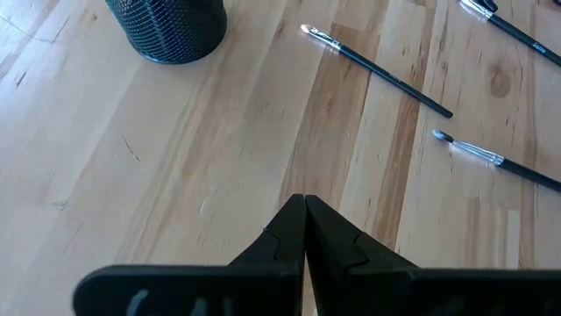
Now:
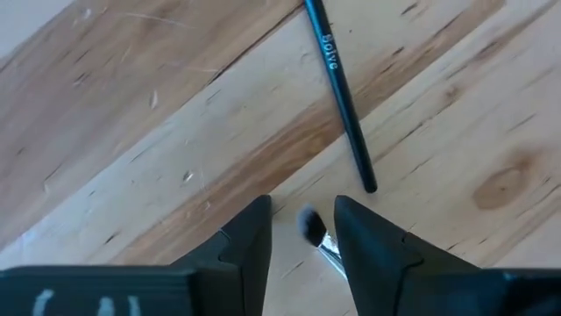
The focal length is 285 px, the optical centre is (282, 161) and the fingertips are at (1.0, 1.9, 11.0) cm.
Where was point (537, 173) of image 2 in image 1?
[507, 70]
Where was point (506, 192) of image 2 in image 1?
[504, 84]
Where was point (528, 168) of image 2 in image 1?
[501, 70]
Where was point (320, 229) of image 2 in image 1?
[448, 137]
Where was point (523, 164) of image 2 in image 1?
[498, 70]
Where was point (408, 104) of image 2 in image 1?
[433, 80]
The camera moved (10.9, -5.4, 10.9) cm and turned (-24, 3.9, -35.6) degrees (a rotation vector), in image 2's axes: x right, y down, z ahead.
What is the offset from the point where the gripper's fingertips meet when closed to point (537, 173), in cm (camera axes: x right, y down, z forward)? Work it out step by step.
Same point in image 1: (507, 70)
Lens distortion: small
With the camera's turn undone = (507, 70) rotated by (24, -3.9, 35.6) degrees = (550, 101)
Shift in y = 101 - 173 = -72 px
Pixels from centre = 101 - 161 = -60 px
Depth = (focal length * move down - pixels from centre * move ahead) / shift = (285 * (-5.4) - (-60) * 10.9) / (-72) = (-1539 - (-654)) / (-72) = -885 / (-72) = 12.3 cm
Right of the camera ≈ 11.2 cm
Down from the camera ≈ 0.5 cm
From the fingertips = (right, down, depth) - fingertips = (11.2, 0.5, 12.3) - (1.0, 1.9, 11.0) = (10.2, -1.4, 1.3) cm
If I closed now, would that point be between the fingertips? no
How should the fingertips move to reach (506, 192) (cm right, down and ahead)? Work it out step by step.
Same point in image 1: (504, 84)
Lens distortion: small
With the camera's turn undone = (504, 84) rotated by (24, -3.9, 35.6) degrees = (535, 111)
Shift in y = 111 - 192 = -81 px
Pixels from centre = 111 - 161 = -50 px
Depth = (focal length * move down - pixels from centre * move ahead) / shift = (285 * (-5.4) - (-50) * 10.9) / (-81) = (-1539 - (-545)) / (-81) = -994 / (-81) = 12.3 cm
Right of the camera = (x - centre x) * depth / focal length = (506 - 282) * 12.3 / 285 = 9.7 cm
Down from the camera = (y - centre y) * depth / focal length = (192 - 161) * 12.3 / 285 = 1.3 cm
From the fingertips = (right, down, depth) - fingertips = (9.7, 1.3, 12.3) - (1.0, 1.9, 11.0) = (8.7, -0.6, 1.3) cm
If I closed now, would that point be between the fingertips? no
